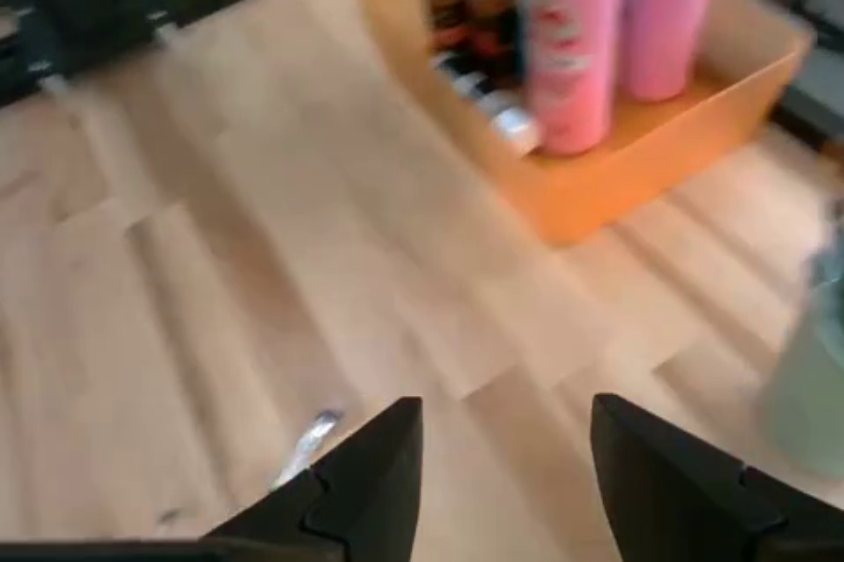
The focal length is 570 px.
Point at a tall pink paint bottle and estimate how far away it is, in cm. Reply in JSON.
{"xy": [575, 25], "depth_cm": 30.2}
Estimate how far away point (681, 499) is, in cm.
7.2
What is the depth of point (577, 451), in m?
0.29
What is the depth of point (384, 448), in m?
0.08
